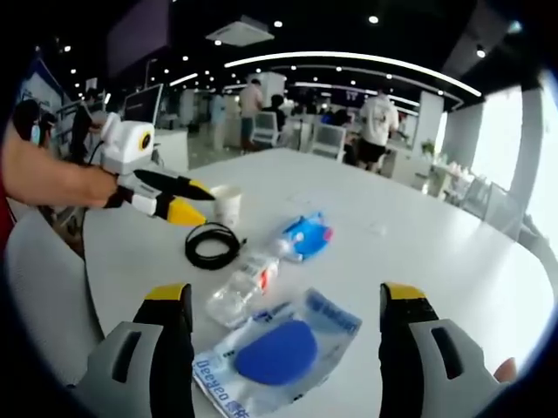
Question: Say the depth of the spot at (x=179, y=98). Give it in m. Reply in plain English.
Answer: The spot at (x=179, y=98) has a depth from the camera of 3.90 metres.

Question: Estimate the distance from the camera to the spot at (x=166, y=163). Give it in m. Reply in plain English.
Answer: The distance between the lens and the spot at (x=166, y=163) is 1.73 metres.

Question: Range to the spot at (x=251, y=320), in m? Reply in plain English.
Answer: The z-distance from the camera to the spot at (x=251, y=320) is 0.22 metres.

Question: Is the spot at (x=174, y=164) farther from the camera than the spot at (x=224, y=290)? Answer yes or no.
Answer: Yes.

